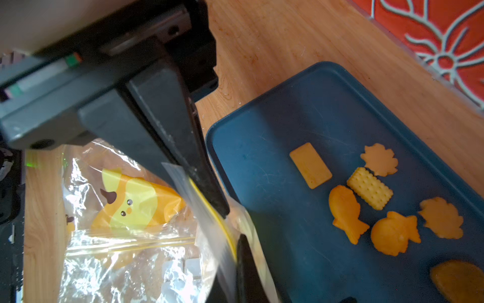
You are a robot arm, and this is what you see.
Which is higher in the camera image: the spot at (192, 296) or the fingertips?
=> the fingertips
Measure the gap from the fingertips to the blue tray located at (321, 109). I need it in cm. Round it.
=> about 26 centimetres
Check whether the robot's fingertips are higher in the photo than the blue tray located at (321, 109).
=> no
